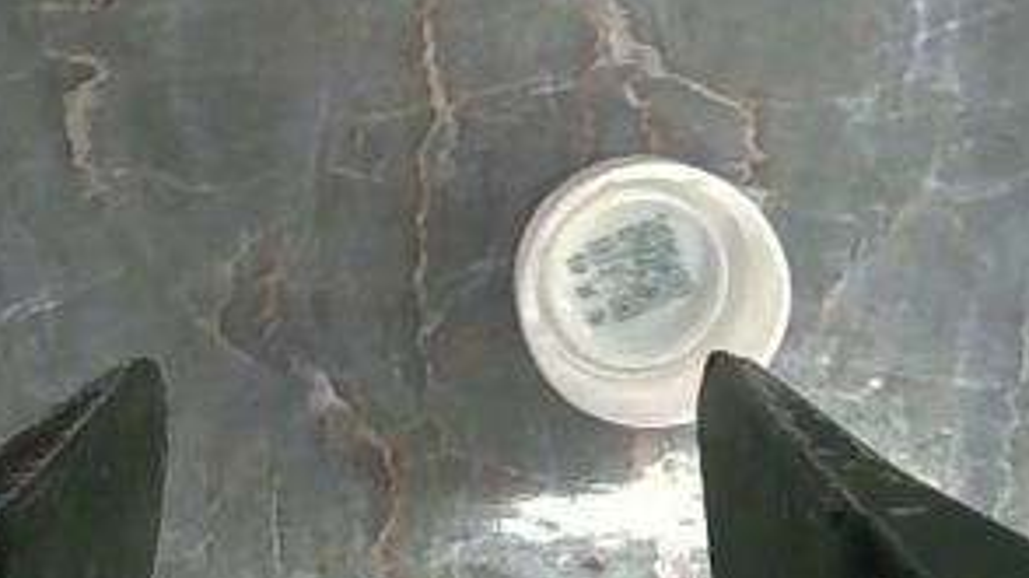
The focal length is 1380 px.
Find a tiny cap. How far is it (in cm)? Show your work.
Pixel: (649, 271)
Edges: (543, 369), (749, 201)
Apparent size = √((749 − 543)² + (369 − 201)²) = 266 px
Physical size ≈ 3.2 cm
Distance = focal length × physical size / apparent size = 1380 × 3.2 / 266 = 16.6 cm
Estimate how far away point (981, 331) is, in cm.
17.3
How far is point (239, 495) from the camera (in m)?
0.168
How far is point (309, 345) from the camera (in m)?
0.165
